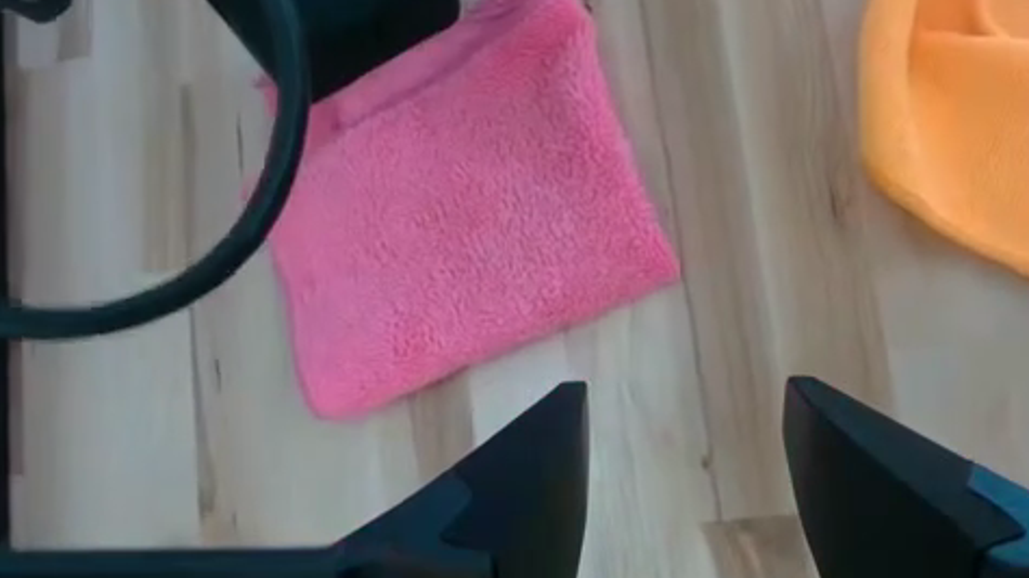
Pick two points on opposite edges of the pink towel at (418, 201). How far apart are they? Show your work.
Real size ~ 17.0 cm
Endpoints: (275, 262), (617, 119)
Size in the image = sqrt((617 - 275)**2 + (262 - 119)**2) = 371 px
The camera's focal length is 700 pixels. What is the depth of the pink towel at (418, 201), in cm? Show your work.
Depth = focal length * real size / size in the image = 700 * 17.0 / 371 = 32.1 cm
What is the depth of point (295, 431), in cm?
31.2
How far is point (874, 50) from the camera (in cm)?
27.4
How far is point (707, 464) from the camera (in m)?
0.288
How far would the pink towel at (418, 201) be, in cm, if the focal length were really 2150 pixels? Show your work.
Depth = focal length * real size / size in the image = 2150 * 17.0 / 371 = 98.5 cm
